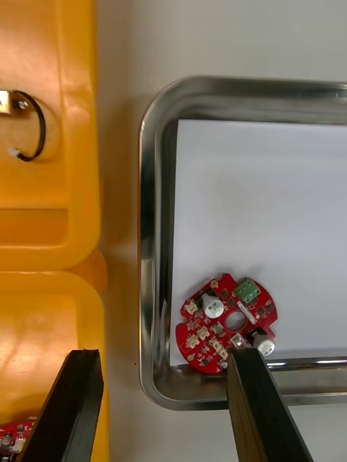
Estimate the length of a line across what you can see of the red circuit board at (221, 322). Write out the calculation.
True size ≈ 9.0 cm
Opposite edges: (179, 348), (269, 293)
Size in pixels = sqrt((269 - 179)^2 + (348 - 293)^2) = 105 px
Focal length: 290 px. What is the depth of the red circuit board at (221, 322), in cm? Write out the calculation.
Depth = focal length * true size / size in pixels = 290 * 9.0 / 105 = 24.9 cm
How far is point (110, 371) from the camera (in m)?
0.260
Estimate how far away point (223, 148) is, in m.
0.209
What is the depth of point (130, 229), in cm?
22.4
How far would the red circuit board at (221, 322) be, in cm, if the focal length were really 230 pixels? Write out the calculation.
Depth = focal length * true size / size in pixels = 230 * 9.0 / 105 = 19.7 cm
